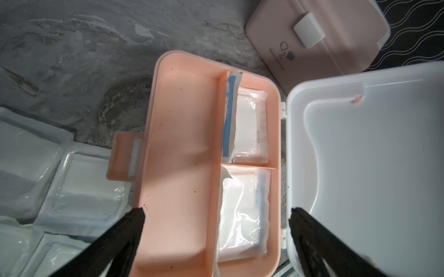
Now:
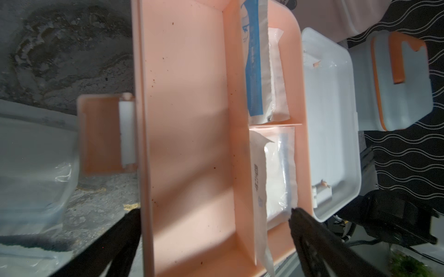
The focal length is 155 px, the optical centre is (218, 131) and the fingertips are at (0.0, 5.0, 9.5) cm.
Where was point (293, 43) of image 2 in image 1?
[274, 103]
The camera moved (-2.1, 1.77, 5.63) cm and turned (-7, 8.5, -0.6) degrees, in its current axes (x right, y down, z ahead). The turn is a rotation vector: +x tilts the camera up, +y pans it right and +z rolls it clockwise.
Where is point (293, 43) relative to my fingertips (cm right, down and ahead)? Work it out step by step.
In image 1: (274, 103)
Lens distortion: small, but non-square pixels can throw off triangulation
Depth ≈ 15.9 cm
Right of the camera ≈ 7.7 cm
Down from the camera ≈ -8.4 cm
Offset = (right, down, depth) - fingertips = (7.7, -8.4, 15.9) - (0.0, 5.0, 9.5) = (7.7, -13.4, 6.4) cm
Between the fingers? no
